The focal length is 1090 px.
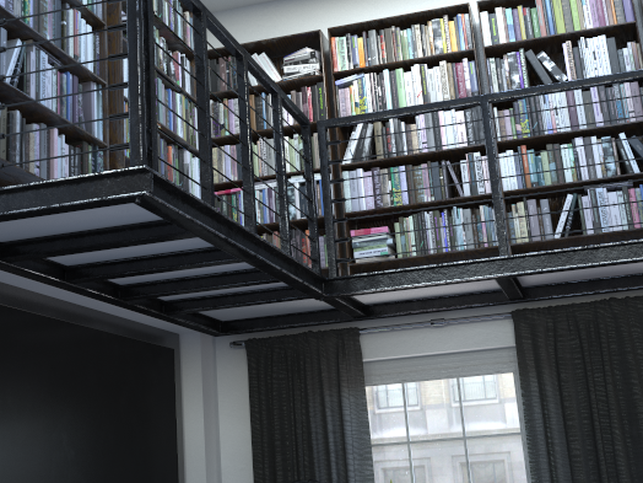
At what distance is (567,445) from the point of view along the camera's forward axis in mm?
5869

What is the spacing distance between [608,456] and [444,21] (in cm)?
255

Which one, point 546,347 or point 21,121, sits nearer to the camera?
point 21,121

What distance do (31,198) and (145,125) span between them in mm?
436

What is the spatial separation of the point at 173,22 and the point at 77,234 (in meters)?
2.03

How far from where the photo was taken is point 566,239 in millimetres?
5868

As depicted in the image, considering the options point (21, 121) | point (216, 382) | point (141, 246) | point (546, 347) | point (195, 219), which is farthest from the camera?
point (216, 382)

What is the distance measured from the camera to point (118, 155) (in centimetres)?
483

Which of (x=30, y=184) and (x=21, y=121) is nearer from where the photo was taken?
(x=30, y=184)

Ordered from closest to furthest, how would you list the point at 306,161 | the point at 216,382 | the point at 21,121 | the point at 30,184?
the point at 30,184, the point at 21,121, the point at 306,161, the point at 216,382

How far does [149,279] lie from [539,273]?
72.8 inches

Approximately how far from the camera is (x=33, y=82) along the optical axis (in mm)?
4138

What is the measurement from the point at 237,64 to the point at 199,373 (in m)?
2.27

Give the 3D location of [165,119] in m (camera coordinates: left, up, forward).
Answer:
(0.79, 0.61, 5.41)

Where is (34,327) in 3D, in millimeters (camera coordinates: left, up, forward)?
(1238, -368, 4725)

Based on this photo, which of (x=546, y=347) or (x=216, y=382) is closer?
(x=546, y=347)

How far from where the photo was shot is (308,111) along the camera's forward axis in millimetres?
6414

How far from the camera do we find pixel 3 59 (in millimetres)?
3924

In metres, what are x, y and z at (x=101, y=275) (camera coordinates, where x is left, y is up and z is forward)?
(0.93, -0.14, 4.60)

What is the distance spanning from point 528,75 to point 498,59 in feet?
0.65

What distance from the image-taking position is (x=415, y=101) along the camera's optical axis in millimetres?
6241

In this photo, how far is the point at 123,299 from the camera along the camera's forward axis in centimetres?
516

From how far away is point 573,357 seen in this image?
5.94 m
